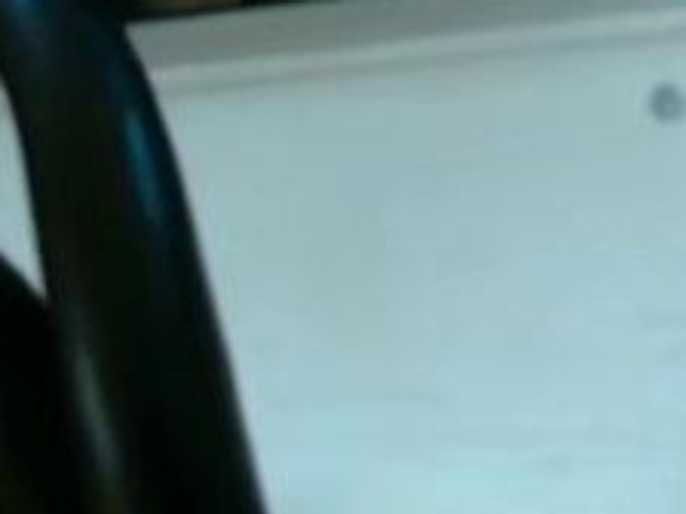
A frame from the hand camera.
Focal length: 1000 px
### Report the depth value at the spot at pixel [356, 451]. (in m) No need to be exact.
0.65

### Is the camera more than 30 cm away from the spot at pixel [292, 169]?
yes

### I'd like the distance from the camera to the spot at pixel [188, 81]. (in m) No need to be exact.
0.56

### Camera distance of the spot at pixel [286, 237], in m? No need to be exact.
0.59

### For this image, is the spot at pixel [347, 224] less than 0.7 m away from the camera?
yes

